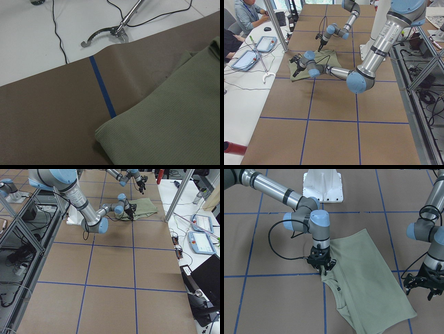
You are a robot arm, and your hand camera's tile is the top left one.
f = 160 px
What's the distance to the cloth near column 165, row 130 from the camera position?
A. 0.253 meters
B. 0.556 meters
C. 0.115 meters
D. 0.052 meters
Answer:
A.
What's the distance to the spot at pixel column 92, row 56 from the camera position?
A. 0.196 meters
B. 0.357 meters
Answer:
B.
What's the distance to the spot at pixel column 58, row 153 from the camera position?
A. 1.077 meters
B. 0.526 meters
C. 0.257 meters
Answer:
C.
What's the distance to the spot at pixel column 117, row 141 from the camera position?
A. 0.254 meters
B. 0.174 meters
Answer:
A.
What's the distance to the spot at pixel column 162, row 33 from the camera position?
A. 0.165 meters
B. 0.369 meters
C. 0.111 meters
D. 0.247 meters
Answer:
B.
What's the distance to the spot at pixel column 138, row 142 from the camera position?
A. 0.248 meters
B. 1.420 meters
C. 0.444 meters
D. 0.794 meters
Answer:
A.
